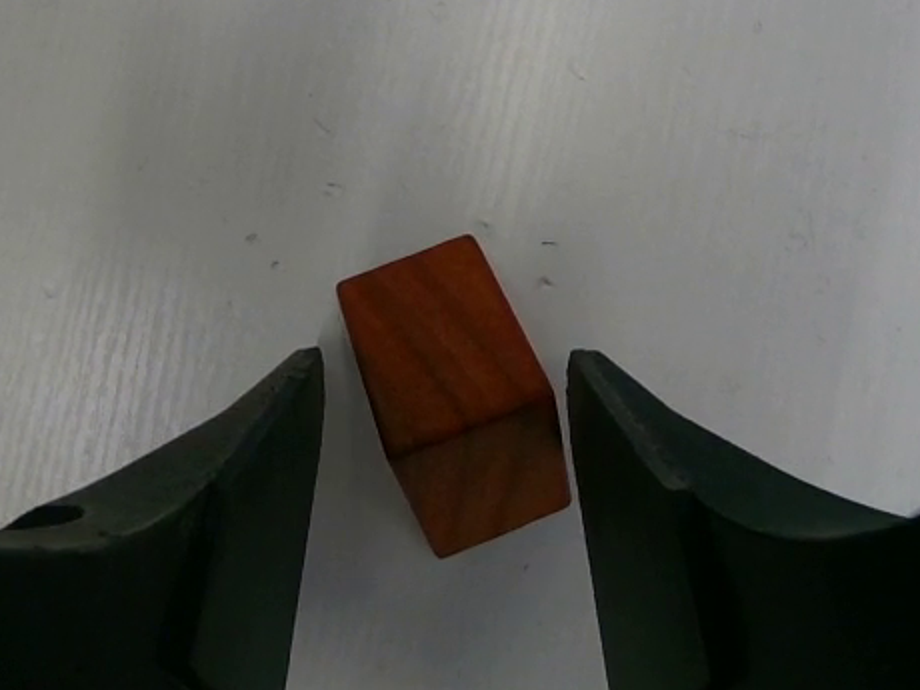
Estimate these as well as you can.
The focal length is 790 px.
Input: Judging by the image, how wide do you think the small reddish-brown wooden block at <453, 377> is, in inches? Round it.
Output: 1in.
Input: Measure the small reddish-brown wooden block at <453, 377> for me, longest side. In inches, please. Round it.
Output: 2in.
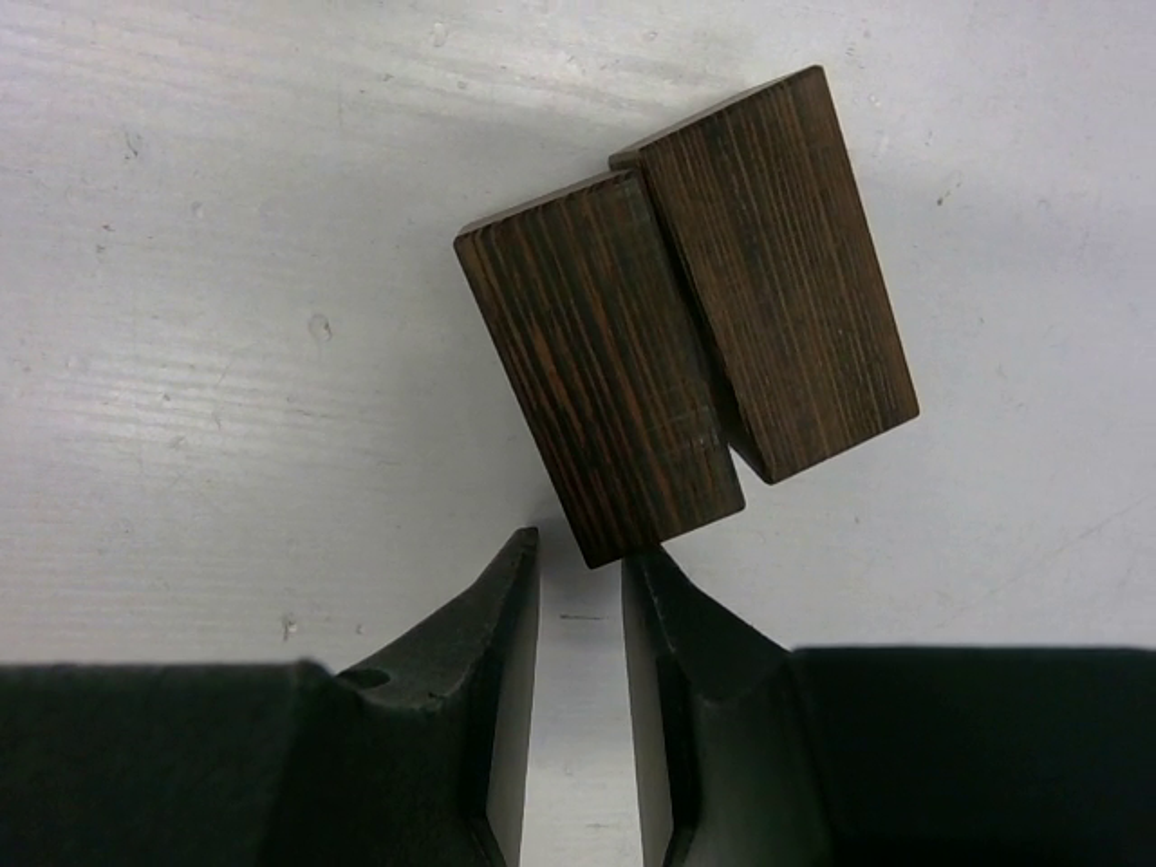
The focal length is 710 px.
Input: Judging by the image, how wide do you think the longer dark block at <568, 271> is, in inches? Round it.
Output: 1in.
Input: Measure the longer dark block at <568, 271> for me, longest side. In inches, please. Round it.
Output: 2in.
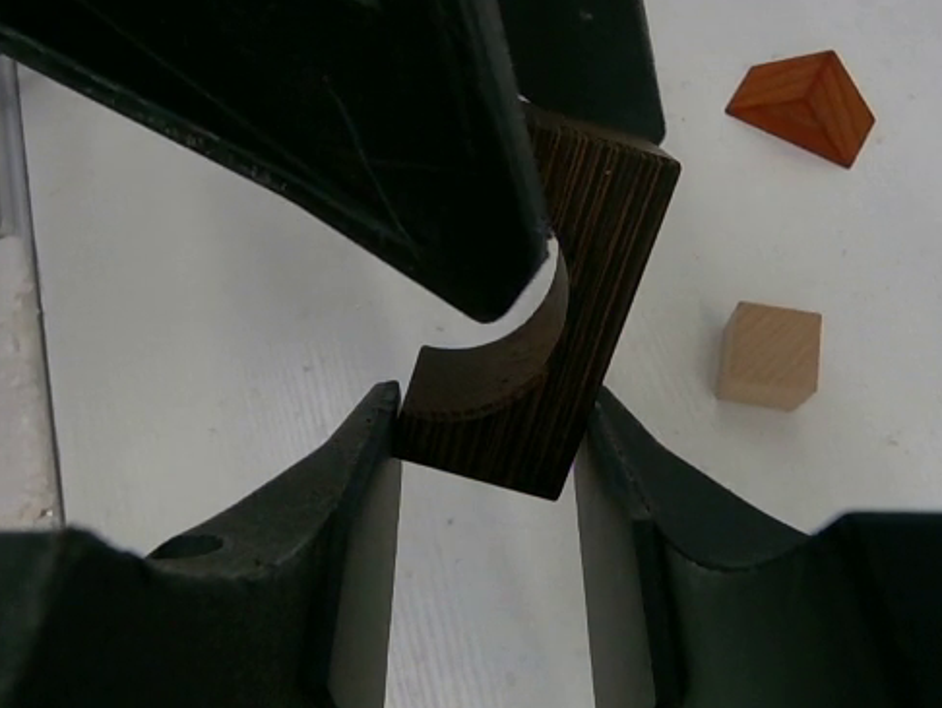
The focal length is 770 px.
Input: Measure the dark brown block at <803, 99> for me, longest side. In inches, please. Round it.
Output: 2in.
